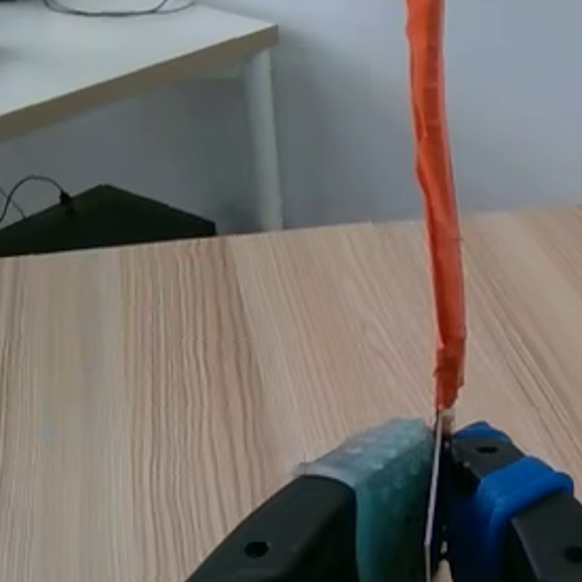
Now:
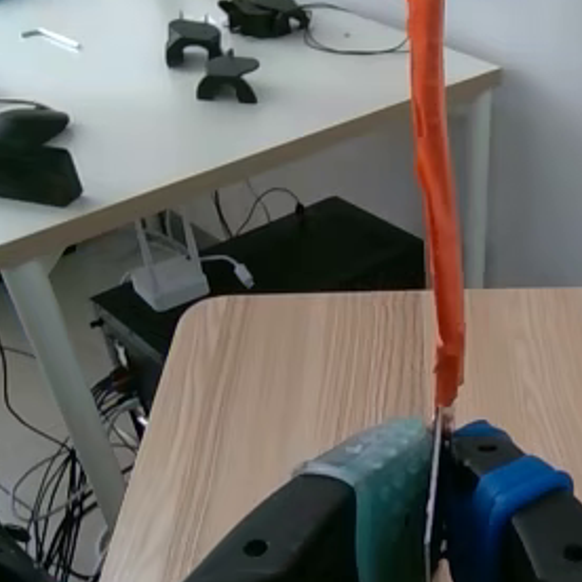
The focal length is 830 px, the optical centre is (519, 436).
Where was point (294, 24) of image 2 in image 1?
out of view
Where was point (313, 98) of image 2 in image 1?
[65, 60]
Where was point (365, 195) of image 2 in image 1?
[138, 179]
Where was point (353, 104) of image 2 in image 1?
[114, 65]
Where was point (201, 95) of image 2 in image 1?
out of view
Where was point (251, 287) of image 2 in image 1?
hidden
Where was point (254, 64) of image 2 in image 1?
out of view
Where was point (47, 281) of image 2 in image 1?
out of view
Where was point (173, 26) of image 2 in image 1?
out of view
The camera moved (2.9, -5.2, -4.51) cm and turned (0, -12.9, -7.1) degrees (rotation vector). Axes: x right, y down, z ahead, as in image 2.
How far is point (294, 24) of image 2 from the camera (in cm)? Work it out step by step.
In image 1: out of view, so can't triangulate
Depth by eye: about 153.0 cm
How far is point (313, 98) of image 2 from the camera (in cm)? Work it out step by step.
In image 1: (65, 60)
Lens distortion: too large to triangulate
Depth by eye: about 127.6 cm
